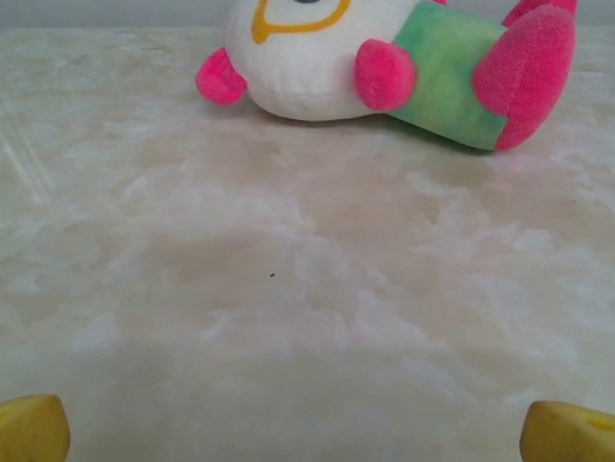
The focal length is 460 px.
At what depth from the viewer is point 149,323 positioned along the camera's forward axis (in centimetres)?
18.6

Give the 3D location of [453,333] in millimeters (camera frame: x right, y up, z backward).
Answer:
(59, -41, -185)

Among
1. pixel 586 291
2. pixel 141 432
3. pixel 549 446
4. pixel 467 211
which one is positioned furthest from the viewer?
pixel 467 211

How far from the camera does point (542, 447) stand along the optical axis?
0.089 m

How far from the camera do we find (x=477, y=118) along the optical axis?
234mm

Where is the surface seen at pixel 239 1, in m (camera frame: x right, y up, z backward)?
(-0.038, 0.127, -0.259)

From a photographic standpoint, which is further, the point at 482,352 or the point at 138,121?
the point at 138,121

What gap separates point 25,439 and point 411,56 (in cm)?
23.0

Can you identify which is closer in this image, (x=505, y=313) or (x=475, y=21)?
(x=505, y=313)

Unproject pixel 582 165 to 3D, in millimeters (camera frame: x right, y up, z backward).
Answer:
(156, 37, -266)

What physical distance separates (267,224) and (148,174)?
0.080 metres

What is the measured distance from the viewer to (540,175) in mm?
258

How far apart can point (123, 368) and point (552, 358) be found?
6.52 inches

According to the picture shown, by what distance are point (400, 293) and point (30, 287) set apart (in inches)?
6.44

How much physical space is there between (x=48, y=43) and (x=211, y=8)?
0.462 ft

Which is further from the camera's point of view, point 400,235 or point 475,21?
point 475,21

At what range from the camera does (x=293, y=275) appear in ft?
0.673

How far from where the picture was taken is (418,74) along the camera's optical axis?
24.0cm

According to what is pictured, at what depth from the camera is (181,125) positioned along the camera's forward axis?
0.292m

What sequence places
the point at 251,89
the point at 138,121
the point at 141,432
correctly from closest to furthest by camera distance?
the point at 141,432 → the point at 251,89 → the point at 138,121

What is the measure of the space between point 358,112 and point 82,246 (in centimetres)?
16.4

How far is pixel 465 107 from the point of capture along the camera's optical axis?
0.767 ft

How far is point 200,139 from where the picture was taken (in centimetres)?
28.1
